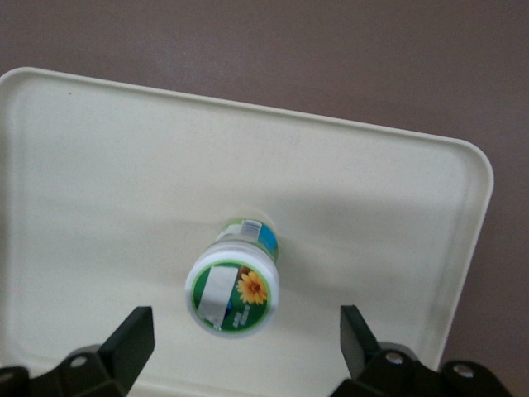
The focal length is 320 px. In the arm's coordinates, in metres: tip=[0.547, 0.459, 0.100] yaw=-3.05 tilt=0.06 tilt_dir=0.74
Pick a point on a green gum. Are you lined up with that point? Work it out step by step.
Green gum: pixel (233, 285)
Spot straight below the gripper: (252, 288)
Offset right in the picture ≈ -0.011 m
Offset up in the picture ≈ 0.002 m
Picture right, in the arm's axes = (cos(yaw), sin(yaw)) = (cos(-3.05), sin(-3.05)) = (-0.996, -0.091)
Picture up, in the arm's axes = (-sin(yaw), cos(yaw)) = (0.091, -0.996)
Move = offset right × picture right + offset up × picture up = -0.011 × (-0.996, -0.091) + 0.002 × (0.091, -0.996) = (0.011, -0.001) m
Target = tip + move = (0.547, 0.459) + (0.011, -0.001) = (0.558, 0.458) m
Distance to move = √(0.011² + (-0.001)²) = 0.011 m
Lined up (within 0.02 m)? 0.011 < 0.02, so yes
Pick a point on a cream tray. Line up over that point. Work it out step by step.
Cream tray: pixel (100, 165)
Spot straight below the gripper: (252, 288)
Offset right in the picture ≈ -0.130 m
Offset up in the picture ≈ 0.065 m
Picture right, in the arm's axes = (cos(yaw), sin(yaw)) = (cos(-3.05), sin(-3.05)) = (-0.996, -0.091)
Picture up, in the arm's axes = (-sin(yaw), cos(yaw)) = (0.091, -0.996)
Move = offset right × picture right + offset up × picture up = -0.130 × (-0.996, -0.091) + 0.065 × (0.091, -0.996) = (0.135, -0.053) m
Target = tip + move = (0.547, 0.459) + (0.135, -0.053) = (0.682, 0.406) m
Distance to move = √(0.135² + (-0.053)²) = 0.145 m
Already lined up (within 0.02 m)? 0.145 ≥ 0.02, so no
